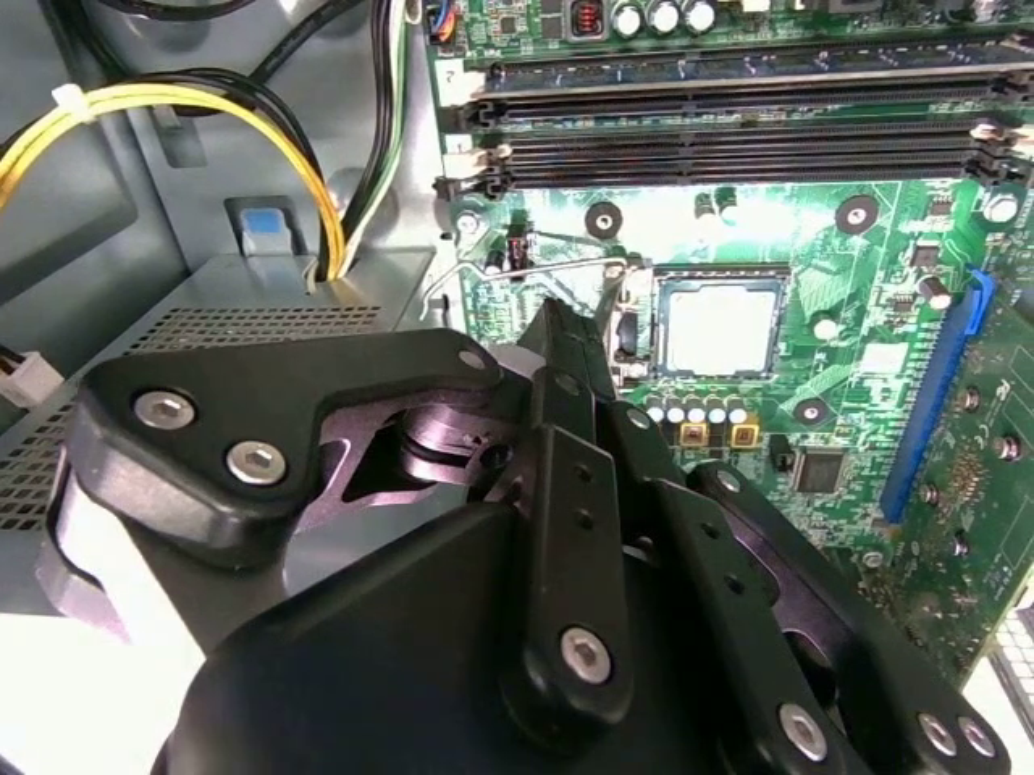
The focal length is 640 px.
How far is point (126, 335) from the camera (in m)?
0.192
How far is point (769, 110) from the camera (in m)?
0.176
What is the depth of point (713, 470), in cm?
12.4
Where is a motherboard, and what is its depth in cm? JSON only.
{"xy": [773, 189], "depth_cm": 18.9}
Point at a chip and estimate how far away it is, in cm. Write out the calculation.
Pixel: (819, 467)
Endpoints: (796, 469), (841, 472)
Span in pixels = √((841 - 796)² + (472 - 469)²) = 45 px
Real span ≈ 1.6 cm
Distance = focal length · real span / span in pixels = 640 · 1.6 / 45 = 22.8 cm
